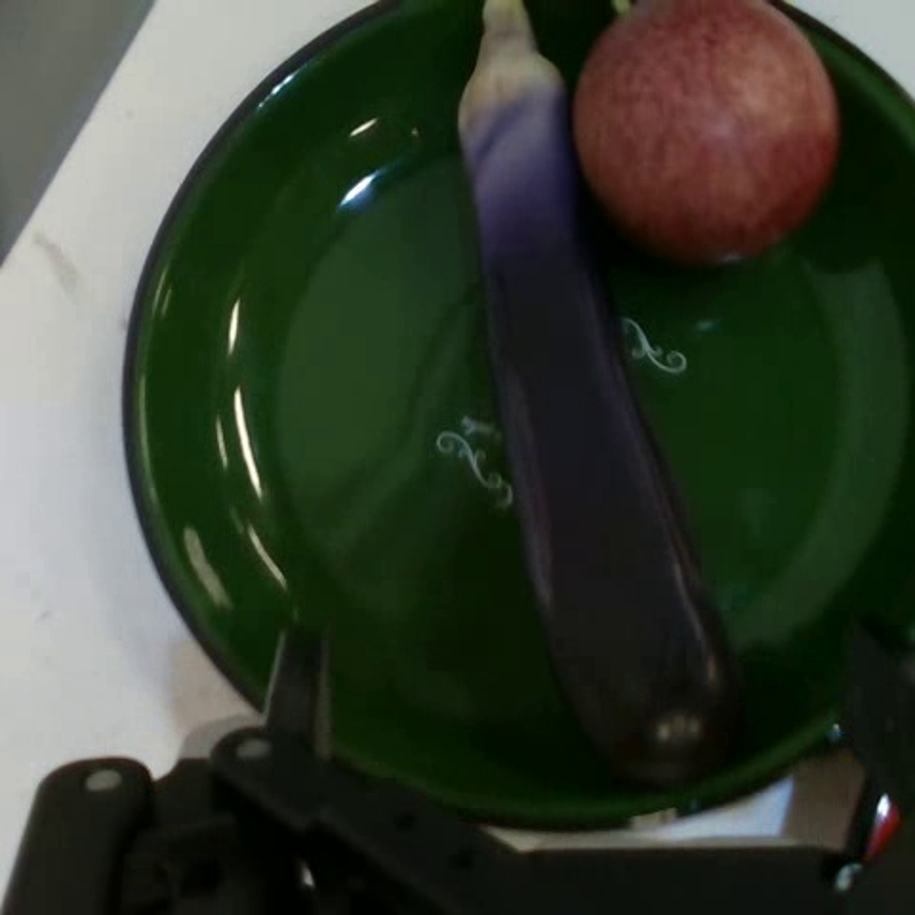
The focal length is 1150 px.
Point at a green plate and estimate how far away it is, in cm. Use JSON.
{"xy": [307, 382], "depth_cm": 33.8}
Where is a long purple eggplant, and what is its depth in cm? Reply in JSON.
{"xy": [586, 515], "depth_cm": 27.4}
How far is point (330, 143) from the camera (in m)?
0.338
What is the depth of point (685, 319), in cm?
32.1
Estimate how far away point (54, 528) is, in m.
0.348
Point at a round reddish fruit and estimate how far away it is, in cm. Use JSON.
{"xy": [704, 119], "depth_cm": 27.2}
